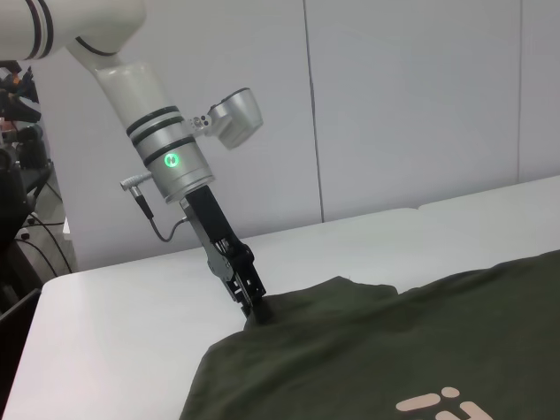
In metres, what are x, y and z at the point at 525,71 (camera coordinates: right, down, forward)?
(0.436, -0.246, 0.954)

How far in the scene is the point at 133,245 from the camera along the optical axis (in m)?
0.846

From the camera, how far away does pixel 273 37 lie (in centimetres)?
81.8

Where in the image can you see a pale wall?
(405, 95)

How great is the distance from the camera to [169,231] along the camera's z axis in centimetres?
85.5

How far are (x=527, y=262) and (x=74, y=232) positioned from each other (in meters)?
0.637

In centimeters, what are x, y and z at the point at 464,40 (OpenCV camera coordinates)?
(30.9, -28.6, 90.6)

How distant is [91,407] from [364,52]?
2.126 ft

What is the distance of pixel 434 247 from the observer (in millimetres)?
747

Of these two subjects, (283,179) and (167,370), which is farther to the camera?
(283,179)

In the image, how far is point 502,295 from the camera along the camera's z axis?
591 mm

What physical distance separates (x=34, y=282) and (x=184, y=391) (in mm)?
1404

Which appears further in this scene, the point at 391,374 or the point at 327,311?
the point at 327,311

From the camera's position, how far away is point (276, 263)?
74.9 centimetres

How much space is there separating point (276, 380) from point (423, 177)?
0.581 meters

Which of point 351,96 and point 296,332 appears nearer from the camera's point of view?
point 296,332

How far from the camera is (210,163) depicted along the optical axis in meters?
0.842

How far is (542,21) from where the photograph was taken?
93.7 cm
